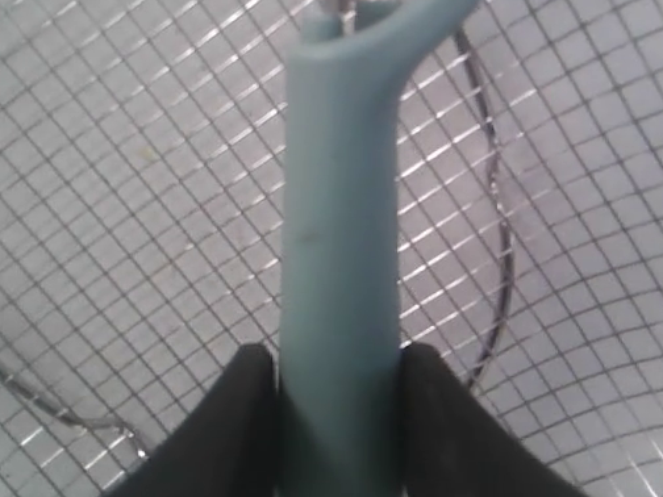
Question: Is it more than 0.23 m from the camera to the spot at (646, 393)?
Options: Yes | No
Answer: No

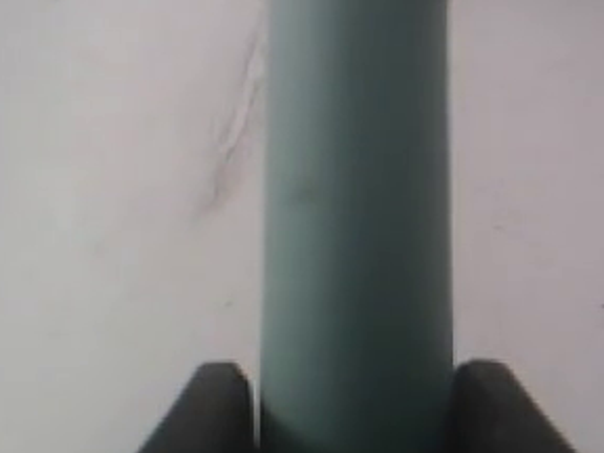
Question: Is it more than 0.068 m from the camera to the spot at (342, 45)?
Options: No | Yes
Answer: Yes

